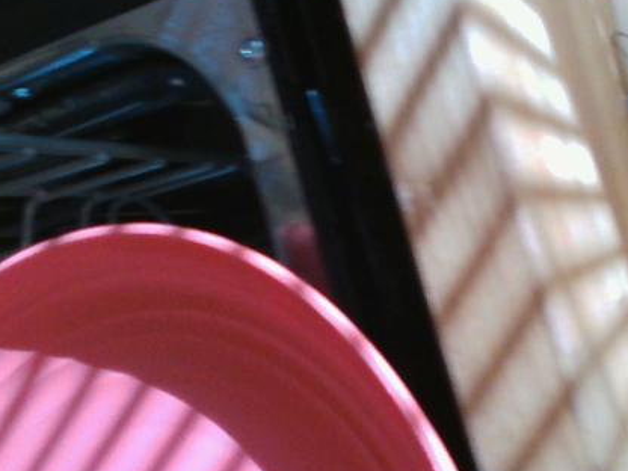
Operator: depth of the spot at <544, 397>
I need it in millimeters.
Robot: Close to 181 millimeters.
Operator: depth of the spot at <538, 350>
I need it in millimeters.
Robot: Close to 181 millimeters.
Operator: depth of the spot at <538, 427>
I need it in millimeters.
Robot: Close to 181 millimeters.
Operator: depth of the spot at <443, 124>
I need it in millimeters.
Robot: Close to 185 millimeters.
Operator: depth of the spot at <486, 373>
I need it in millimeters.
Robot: Close to 184 millimeters.
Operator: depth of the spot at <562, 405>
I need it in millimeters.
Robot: Close to 180 millimeters.
